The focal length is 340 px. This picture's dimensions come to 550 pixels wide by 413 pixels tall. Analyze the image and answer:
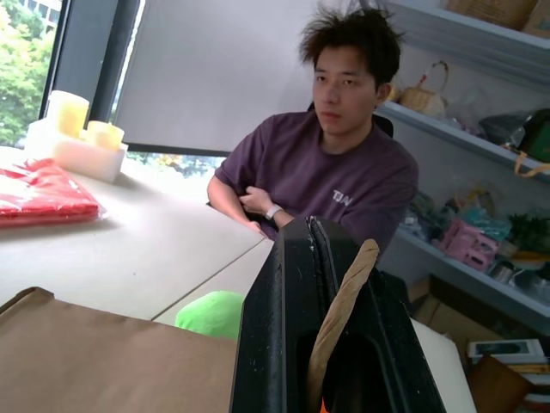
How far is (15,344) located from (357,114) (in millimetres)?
757

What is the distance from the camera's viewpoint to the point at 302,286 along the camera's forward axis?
0.064 metres

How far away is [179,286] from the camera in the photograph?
411 millimetres

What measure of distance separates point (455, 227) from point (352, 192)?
85.6 centimetres

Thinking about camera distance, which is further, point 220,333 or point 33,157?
point 33,157

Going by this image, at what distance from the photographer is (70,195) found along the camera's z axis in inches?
17.90

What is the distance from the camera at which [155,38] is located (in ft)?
3.079

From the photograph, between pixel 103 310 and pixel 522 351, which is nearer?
pixel 103 310

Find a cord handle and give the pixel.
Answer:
(339,315)

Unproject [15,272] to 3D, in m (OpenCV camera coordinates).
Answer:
(-0.249, 0.063, 0.321)

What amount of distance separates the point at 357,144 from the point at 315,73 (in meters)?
0.207

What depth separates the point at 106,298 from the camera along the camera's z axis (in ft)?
1.119

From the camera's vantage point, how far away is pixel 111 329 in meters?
0.270

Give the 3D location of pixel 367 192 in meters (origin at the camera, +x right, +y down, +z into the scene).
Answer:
(0.228, -0.037, 0.844)

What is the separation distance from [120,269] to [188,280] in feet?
0.269

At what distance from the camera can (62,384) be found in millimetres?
216

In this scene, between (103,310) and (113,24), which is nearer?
(103,310)

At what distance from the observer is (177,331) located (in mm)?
295
